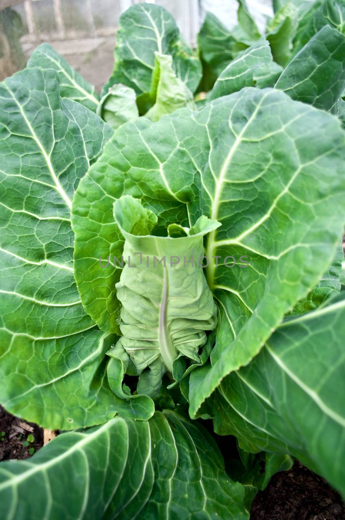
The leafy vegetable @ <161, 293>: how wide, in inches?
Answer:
3.2 inches
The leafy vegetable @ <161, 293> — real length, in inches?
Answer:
6.3 inches
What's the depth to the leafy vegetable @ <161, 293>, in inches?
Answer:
19.0 inches
